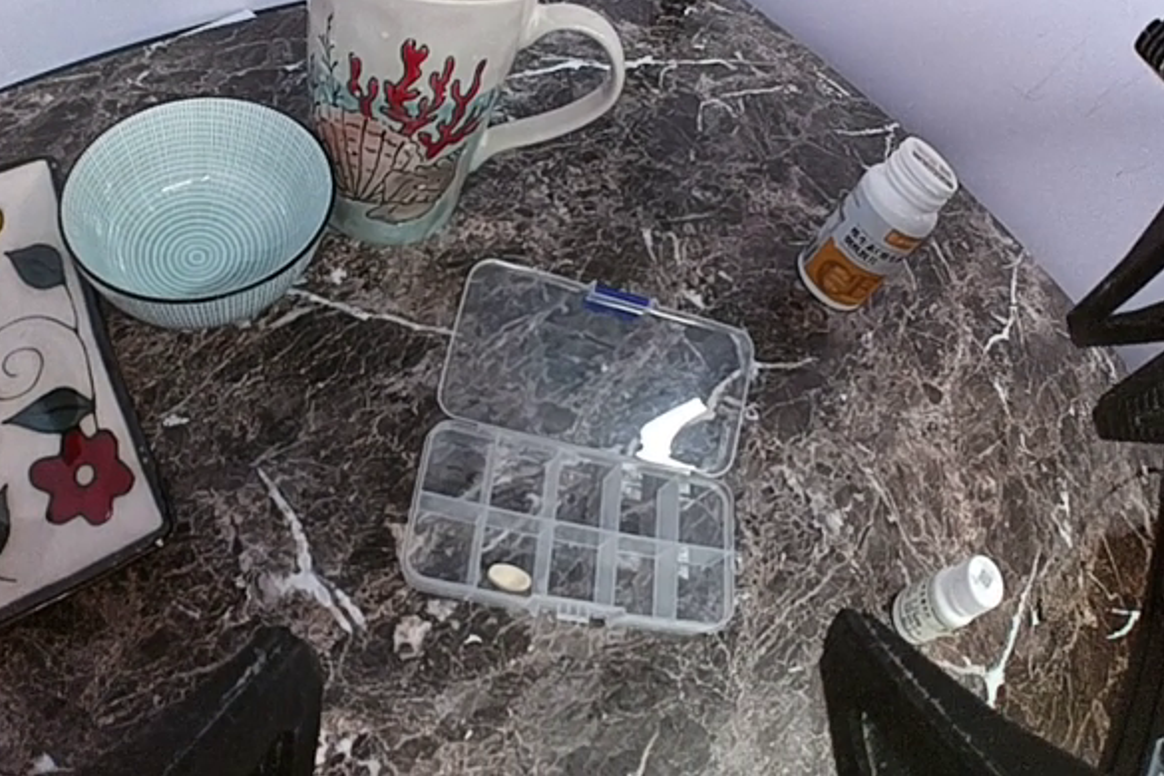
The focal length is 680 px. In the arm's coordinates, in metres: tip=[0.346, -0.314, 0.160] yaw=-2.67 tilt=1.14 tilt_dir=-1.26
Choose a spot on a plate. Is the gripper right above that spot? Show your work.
Plate: pixel (50, 498)
Spot straight below the gripper: (439, 727)
Error right in the picture ≈ -0.151 m
Error up in the picture ≈ 0.052 m
Picture right, in the arm's axes = (cos(yaw), sin(yaw)) = (cos(-2.67), sin(-2.67)) = (-0.891, -0.454)
Picture up, in the arm's axes = (-sin(yaw), cos(yaw)) = (0.454, -0.891)
Move = error right × picture right + error up × picture up = -0.151 × (-0.891, -0.454) + 0.052 × (0.454, -0.891) = (0.158, 0.022) m
New position = tip + move = (0.346, -0.314) + (0.158, 0.022) = (0.504, -0.292) m
Distance to move = √(0.158² + 0.022²) = 0.160 m
Lined up (within 0.02 m)? 0.160 ≥ 0.02, so no
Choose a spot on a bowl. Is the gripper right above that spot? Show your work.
Bowl: pixel (197, 205)
Spot straight below the gripper: (439, 727)
Error right in the picture ≈ -0.130 m
Error up in the picture ≈ 0.189 m
Picture right, in the arm's axes = (cos(yaw), sin(yaw)) = (cos(-2.67), sin(-2.67)) = (-0.891, -0.454)
Picture up, in the arm's axes = (-sin(yaw), cos(yaw)) = (0.454, -0.891)
Move = error right × picture right + error up × picture up = -0.130 × (-0.891, -0.454) + 0.189 × (0.454, -0.891) = (0.202, -0.109) m
New position = tip + move = (0.346, -0.314) + (0.202, -0.109) = (0.548, -0.423) m
Distance to move = √(0.202² + (-0.109)²) = 0.230 m
Lined up (within 0.02 m)? 0.230 ≥ 0.02, so no
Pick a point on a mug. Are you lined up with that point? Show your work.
Mug: pixel (426, 6)
Spot straight below the gripper: (439, 727)
Error right in the picture ≈ -0.045 m
Error up in the picture ≈ 0.194 m
Picture right, in the arm's axes = (cos(yaw), sin(yaw)) = (cos(-2.67), sin(-2.67)) = (-0.891, -0.454)
Picture up, in the arm's axes = (-sin(yaw), cos(yaw)) = (0.454, -0.891)
Move = error right × picture right + error up × picture up = -0.045 × (-0.891, -0.454) + 0.194 × (0.454, -0.891) = (0.128, -0.152) m
New position = tip + move = (0.346, -0.314) + (0.128, -0.152) = (0.474, -0.466) m
Distance to move = √(0.128² + (-0.152)²) = 0.199 m
Lined up (within 0.02 m)? 0.199 ≥ 0.02, so no
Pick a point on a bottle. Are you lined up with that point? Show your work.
Bottle: pixel (886, 215)
Spot straight below the gripper: (439, 727)
Error right in the picture ≈ 0.203 m
Error up in the picture ≈ 0.232 m
Picture right, in the arm's axes = (cos(yaw), sin(yaw)) = (cos(-2.67), sin(-2.67)) = (-0.891, -0.454)
Picture up, in the arm's axes = (-sin(yaw), cos(yaw)) = (0.454, -0.891)
Move = error right × picture right + error up × picture up = 0.203 × (-0.891, -0.454) + 0.232 × (0.454, -0.891) = (-0.076, -0.299) m
New position = tip + move = (0.346, -0.314) + (-0.076, -0.299) = (0.270, -0.613) m
Distance to move = √((-0.076)² + (-0.299)²) = 0.309 m
Lined up (within 0.02 m)? 0.309 ≥ 0.02, so no
